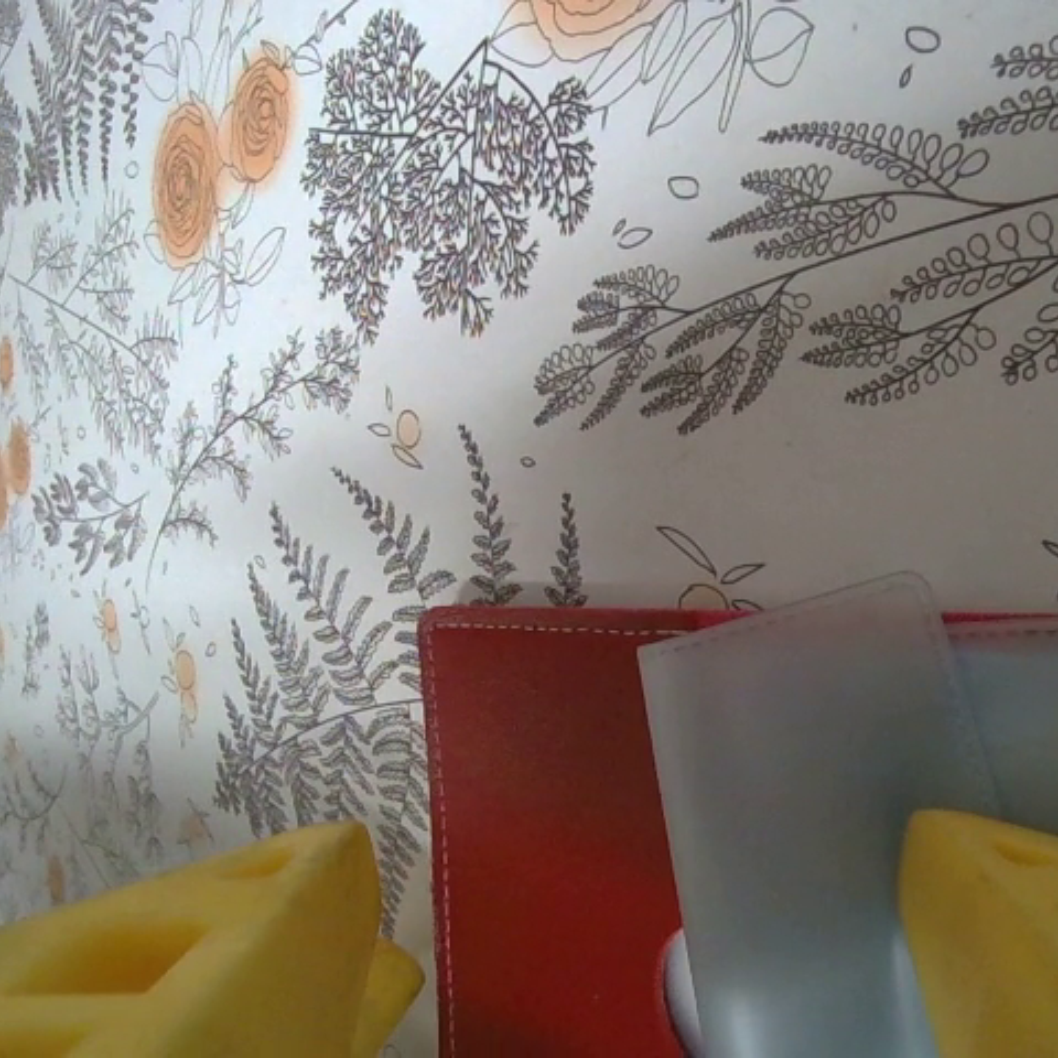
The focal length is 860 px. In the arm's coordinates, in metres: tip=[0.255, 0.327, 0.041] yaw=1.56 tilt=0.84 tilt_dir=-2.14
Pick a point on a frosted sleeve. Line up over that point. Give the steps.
Frosted sleeve: pixel (825, 816)
Where the gripper would land: (705, 827)
Error right in the image ≈ 0.013 m
Error up in the image ≈ 0.003 m
Image right, in the arm's axes = (cos(yaw), sin(yaw)) = (cos(1.56), sin(1.56)) = (0.011, 1.000)
Image up, in the arm's axes = (-sin(yaw), cos(yaw)) = (-1.000, 0.011)
Move = error right × image right + error up × image up = 0.013 × (0.011, 1.000) + 0.003 × (-1.000, 0.011) = (-0.003, 0.013) m
Goal = tip + move = (0.255, 0.327) + (-0.003, 0.013) = (0.252, 0.340) m
Distance to move = √((-0.003)² + 0.013²) = 0.013 m
Lined up to begin with (within 0.02 m)? 0.013 < 0.02, so yes
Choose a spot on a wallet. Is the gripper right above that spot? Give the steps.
Wallet: pixel (538, 816)
Where the gripper would land: (705, 827)
Error right in the image ≈ -0.039 m
Error up in the image ≈ -0.010 m
Image right, in the arm's axes = (cos(yaw), sin(yaw)) = (cos(1.56), sin(1.56)) = (0.011, 1.000)
Image up, in the arm's axes = (-sin(yaw), cos(yaw)) = (-1.000, 0.011)
Move = error right × image right + error up × image up = -0.039 × (0.011, 1.000) + (-0.010) × (-1.000, 0.011) = (0.010, -0.039) m
Goal = tip + move = (0.255, 0.327) + (0.010, -0.039) = (0.265, 0.288) m
Distance to move = √(0.010² + (-0.039)²) = 0.040 m
Lined up (within 0.02 m)? 0.040 ≥ 0.02, so no
